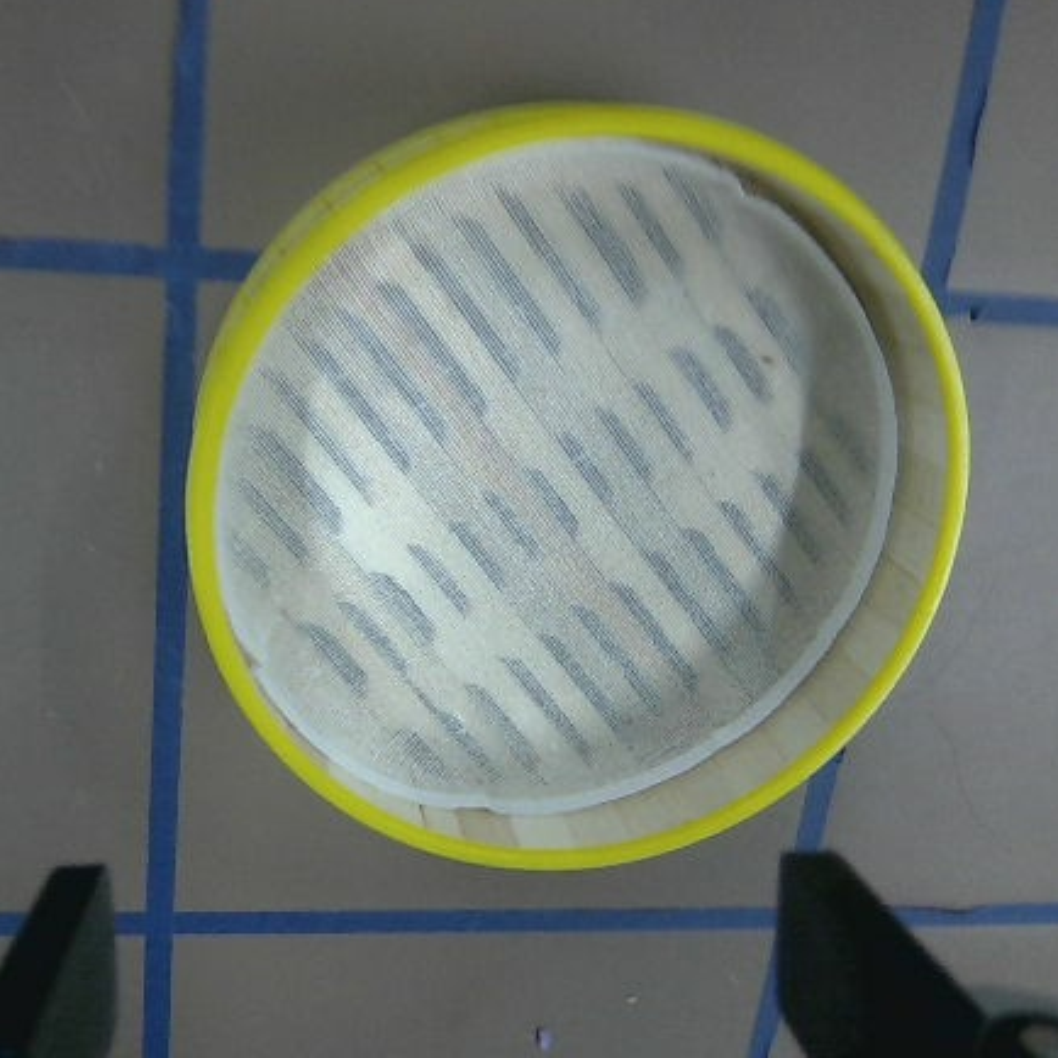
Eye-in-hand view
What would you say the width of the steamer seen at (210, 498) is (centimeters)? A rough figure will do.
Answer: About 22 cm.
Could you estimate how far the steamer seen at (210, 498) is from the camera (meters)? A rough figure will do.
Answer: About 0.30 m.
